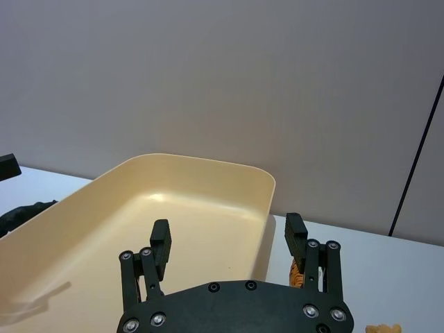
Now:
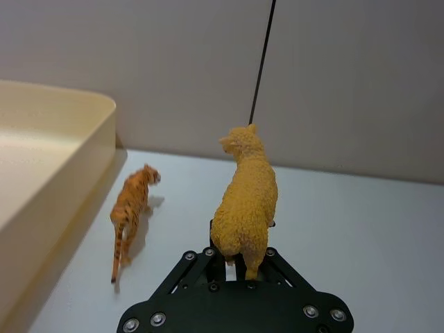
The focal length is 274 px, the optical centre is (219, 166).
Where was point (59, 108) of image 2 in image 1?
[221, 178]
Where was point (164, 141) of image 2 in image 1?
[308, 209]
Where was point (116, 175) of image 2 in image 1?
[270, 242]
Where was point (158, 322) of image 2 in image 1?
on the gripper
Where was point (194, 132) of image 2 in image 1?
[340, 204]
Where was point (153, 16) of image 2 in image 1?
[315, 106]
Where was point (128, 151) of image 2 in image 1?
[274, 215]
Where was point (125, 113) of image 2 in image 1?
[275, 183]
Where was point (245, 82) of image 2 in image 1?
[403, 161]
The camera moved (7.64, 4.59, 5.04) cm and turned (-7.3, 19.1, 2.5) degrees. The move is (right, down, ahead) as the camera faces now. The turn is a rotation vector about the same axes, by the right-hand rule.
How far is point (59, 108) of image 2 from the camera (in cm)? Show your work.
In image 1: (221, 178)
Lens distortion: small
With the camera's turn undone = (221, 178) rotated by (7.3, -19.1, -2.5) degrees = (126, 144)
Parallax in x = 126 - 59 = 67 px
Pixels from centre = 126 - 219 = -93 px
Depth = (focal length * move right - pixels from centre * move ahead) / parallax = (274 * 7.64 - (-93) * 5.04) / 67 = (2093.36 - (-468.72)) / 67 = 2562.08 / 67 = 38.2 cm
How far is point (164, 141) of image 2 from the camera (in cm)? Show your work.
In image 1: (308, 209)
Lens distortion: small
With the camera's turn undone = (308, 209) rotated by (7.3, -19.1, -2.5) degrees = (214, 170)
Parallax in x = 214 - 164 = 50 px
Pixels from centre = 214 - 219 = -5 px
Depth = (focal length * move right - pixels from centre * move ahead) / parallax = (274 * 7.64 - (-5) * 5.04) / 50 = (2093.36 - (-25.2)) / 50 = 2118.56 / 50 = 42.4 cm
